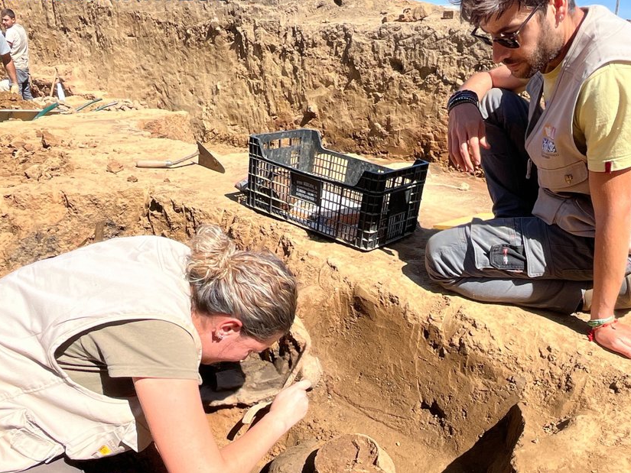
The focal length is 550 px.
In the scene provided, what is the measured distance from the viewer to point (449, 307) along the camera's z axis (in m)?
2.84

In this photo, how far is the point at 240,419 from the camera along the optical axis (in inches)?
111

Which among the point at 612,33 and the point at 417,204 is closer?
the point at 612,33

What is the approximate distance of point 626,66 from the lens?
2061 mm

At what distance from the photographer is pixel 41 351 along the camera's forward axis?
179cm

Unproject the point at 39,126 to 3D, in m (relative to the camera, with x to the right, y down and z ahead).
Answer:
(-3.22, -1.27, 6.62)

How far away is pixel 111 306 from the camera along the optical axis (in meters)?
1.71

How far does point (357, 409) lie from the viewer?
3028 mm

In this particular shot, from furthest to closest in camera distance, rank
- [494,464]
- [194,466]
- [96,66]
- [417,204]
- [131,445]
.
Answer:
[96,66] > [417,204] > [494,464] > [131,445] > [194,466]

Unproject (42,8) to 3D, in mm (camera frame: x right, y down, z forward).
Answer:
(-5979, -4969, 12642)

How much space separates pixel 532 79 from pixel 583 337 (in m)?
1.38

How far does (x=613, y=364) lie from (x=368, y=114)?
5.74 m

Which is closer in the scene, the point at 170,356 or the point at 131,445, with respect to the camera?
the point at 170,356

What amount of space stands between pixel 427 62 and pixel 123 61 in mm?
6601

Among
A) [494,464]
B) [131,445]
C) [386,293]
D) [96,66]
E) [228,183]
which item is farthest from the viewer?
[96,66]

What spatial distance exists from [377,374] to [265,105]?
6500 mm

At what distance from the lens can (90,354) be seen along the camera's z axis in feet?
5.80

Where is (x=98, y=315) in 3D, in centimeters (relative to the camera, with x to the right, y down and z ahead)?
(-67, 25, 170)

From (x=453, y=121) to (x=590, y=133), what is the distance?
0.98m

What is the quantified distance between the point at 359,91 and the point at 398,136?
0.89m

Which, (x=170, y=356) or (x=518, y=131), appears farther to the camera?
(x=518, y=131)

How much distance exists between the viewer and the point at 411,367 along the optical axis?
2897 millimetres

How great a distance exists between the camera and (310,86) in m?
8.21
